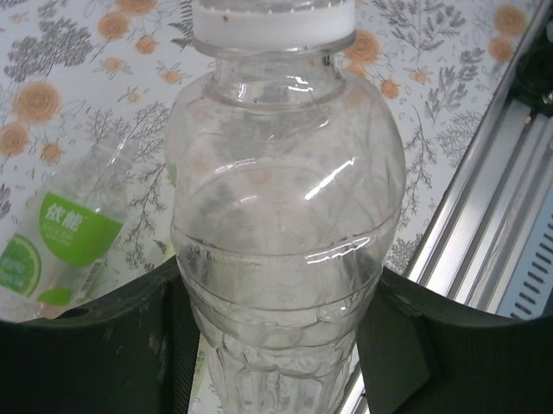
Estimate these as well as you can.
Query: Of the two, the surface at column 125, row 64 and the surface at column 50, row 196, which is closest to the camera?
Result: The surface at column 50, row 196
Query: Tell me the distance from the viewpoint to the surface at column 15, row 260.
Result: 23.5 centimetres
Query: Guess how far the surface at column 407, row 134 is from the lens.
Result: 34.1 centimetres
Query: Relative to the camera, is the surface at column 155, row 243 nearer than the surface at column 484, row 61? Write 1 for yes and 0 for no.
Result: 1
Query: From this vantage point, how far off is the surface at column 437, row 241?
Result: 32.3 centimetres
